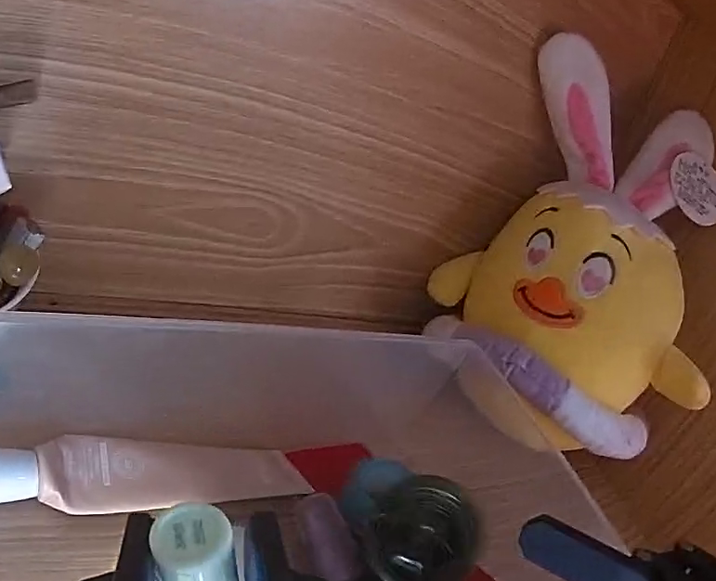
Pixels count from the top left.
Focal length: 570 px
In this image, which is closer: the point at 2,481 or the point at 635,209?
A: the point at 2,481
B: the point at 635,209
A
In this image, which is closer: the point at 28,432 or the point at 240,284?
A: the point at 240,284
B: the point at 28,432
B
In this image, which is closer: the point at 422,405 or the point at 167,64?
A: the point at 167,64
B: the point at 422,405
A
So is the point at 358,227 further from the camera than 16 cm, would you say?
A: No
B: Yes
B
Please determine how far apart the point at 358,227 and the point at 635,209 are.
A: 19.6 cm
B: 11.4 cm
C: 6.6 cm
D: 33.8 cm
A
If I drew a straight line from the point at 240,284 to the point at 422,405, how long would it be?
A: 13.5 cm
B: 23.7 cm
A
